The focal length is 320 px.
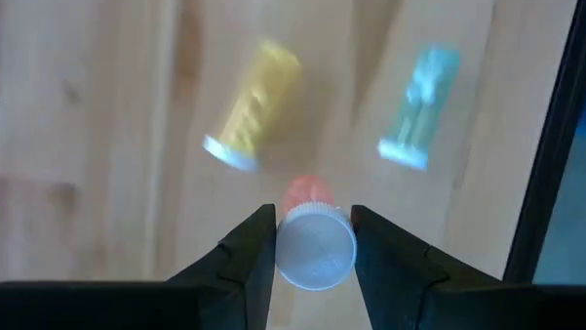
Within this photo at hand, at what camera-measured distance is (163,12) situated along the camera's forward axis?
16.9cm

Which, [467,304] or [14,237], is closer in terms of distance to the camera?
[467,304]

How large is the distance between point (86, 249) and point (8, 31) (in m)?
0.125

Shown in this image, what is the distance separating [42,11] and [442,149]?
0.238 metres

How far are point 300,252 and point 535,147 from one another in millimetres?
196

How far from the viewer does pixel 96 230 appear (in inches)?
7.28

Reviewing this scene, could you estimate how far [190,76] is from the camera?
6.93 inches

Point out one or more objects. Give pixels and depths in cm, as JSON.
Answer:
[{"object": "yellow bottle", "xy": [252, 106], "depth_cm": 18.1}]

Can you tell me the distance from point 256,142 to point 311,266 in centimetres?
10.4

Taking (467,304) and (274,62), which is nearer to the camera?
(467,304)

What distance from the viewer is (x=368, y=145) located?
0.636ft

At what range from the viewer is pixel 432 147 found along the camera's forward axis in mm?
197

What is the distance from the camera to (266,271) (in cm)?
7.9

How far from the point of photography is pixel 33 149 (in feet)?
0.569

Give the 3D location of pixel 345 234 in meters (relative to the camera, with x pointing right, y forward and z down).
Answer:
(0.015, 0.092, 0.020)

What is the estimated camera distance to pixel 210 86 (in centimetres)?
17.8

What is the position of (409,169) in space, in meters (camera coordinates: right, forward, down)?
(0.073, 0.199, 0.003)

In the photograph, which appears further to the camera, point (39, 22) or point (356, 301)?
point (356, 301)
